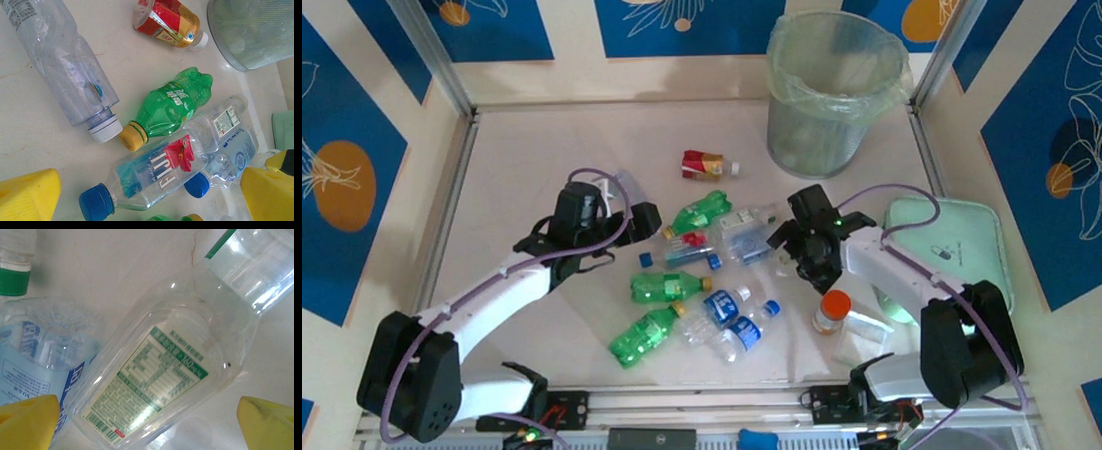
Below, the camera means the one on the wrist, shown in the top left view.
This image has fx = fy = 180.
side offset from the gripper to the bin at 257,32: 21.2 centimetres right
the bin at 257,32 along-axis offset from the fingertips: 31.4 centimetres
